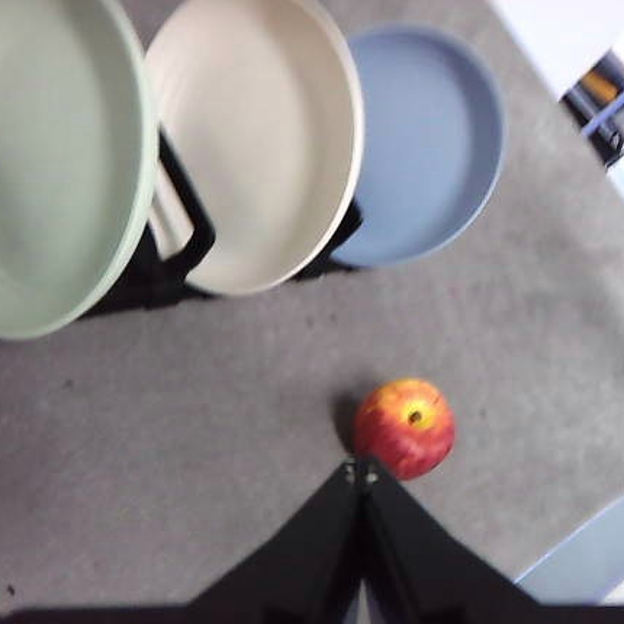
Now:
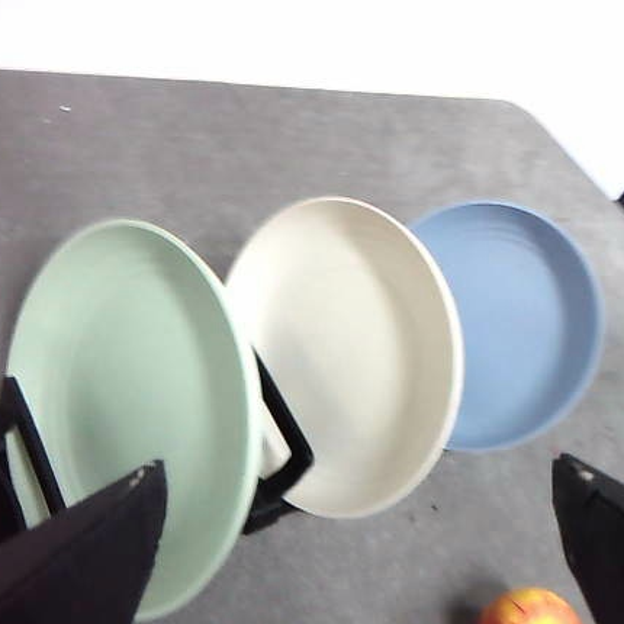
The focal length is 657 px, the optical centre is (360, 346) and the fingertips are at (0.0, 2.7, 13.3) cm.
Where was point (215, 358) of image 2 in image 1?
[114, 102]
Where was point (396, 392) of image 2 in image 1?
[299, 186]
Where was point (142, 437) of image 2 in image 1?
[43, 183]
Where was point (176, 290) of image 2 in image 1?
[81, 34]
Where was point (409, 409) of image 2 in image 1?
[309, 202]
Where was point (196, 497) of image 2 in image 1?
[85, 240]
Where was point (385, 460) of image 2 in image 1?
[283, 250]
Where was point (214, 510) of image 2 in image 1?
[99, 253]
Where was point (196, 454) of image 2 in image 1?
[91, 199]
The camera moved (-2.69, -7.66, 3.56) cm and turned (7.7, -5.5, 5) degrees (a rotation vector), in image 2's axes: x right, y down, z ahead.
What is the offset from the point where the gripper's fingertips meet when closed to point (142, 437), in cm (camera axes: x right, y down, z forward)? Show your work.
Match in image 1: (43, 183)
Lens distortion: small
With the camera's turn undone = (43, 183) rotated by (-7.7, 5.5, -5) degrees = (115, 302)
Parallax in y = 302 - 437 = -135 px
Pixels from centre = 302 - 346 = -44 px
Depth = (focal length * move down - pixels from centre * move ahead) / parallax = (657 * (-7.66) - (-44) * 3.56) / (-135) = (-5032.62 - (-156.64)) / (-135) = -4875.98 / (-135) = 36.1 cm
Right of the camera = (x - centre x) * depth / focal length = (142 - 360) * 36.1 / 657 = -12.0 cm
Down from the camera = (y - centre y) * depth / focal length = (437 - 346) * 36.1 / 657 = 5.0 cm
From the fingertips = (right, down, depth) - fingertips = (-12.0, 5.0, 36.1) - (0.0, 2.7, 13.3) = (-12.0, 2.3, 22.8) cm
Would the fingertips close on that exact spot? no
